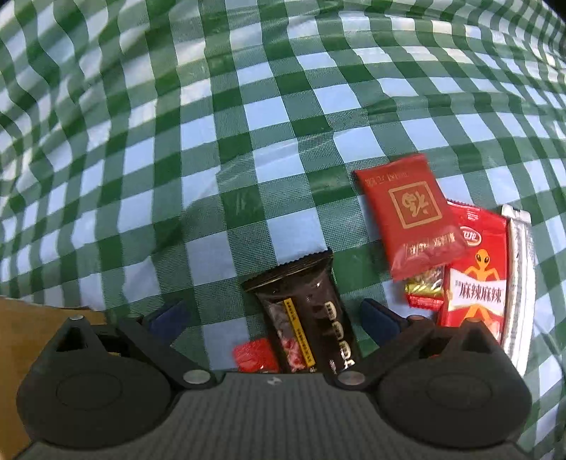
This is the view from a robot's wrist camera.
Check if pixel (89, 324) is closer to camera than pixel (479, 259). yes
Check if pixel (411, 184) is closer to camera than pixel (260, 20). yes
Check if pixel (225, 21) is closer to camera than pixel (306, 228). no
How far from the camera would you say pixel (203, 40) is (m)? approximately 0.203 m
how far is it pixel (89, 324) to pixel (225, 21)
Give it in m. approximately 0.275 m
